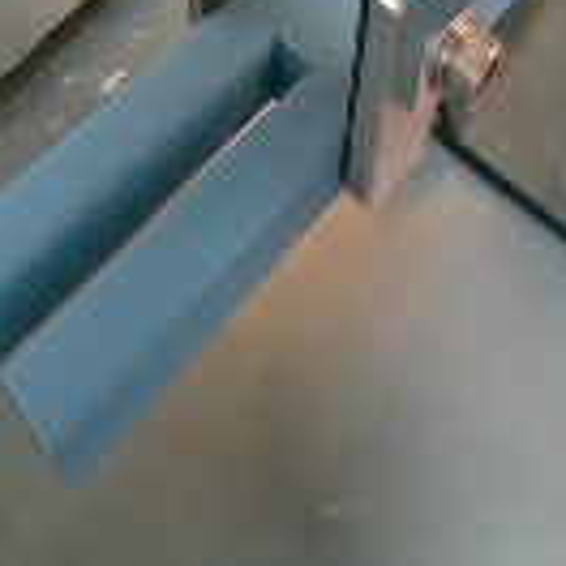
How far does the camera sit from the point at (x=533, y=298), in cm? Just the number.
24
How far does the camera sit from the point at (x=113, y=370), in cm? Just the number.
12
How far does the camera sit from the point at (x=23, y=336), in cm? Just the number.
13
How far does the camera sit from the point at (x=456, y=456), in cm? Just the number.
22
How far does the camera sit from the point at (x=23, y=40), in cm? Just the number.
26
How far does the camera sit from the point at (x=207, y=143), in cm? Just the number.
15
